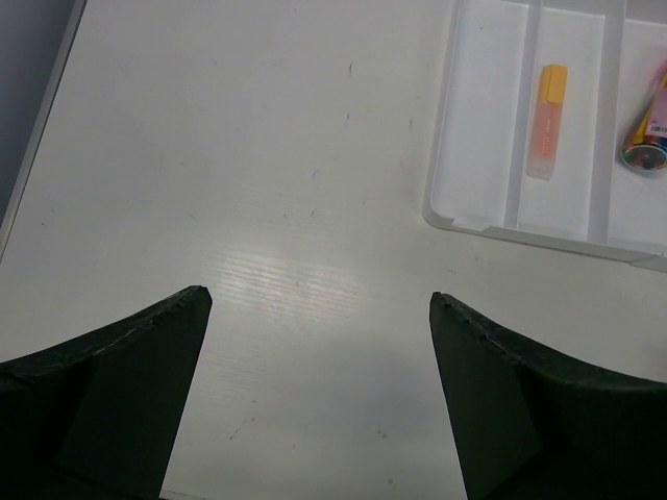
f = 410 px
### After going 20 centimetres forward, am I still short of the highlighter seen at [554, 75]?
(1) Yes
(2) No
1

### How far must the arm move sideways so the gripper is aligned with the highlighter seen at [554, 75]?
(1) 22.3 centimetres to the left
(2) 22.3 centimetres to the right
2

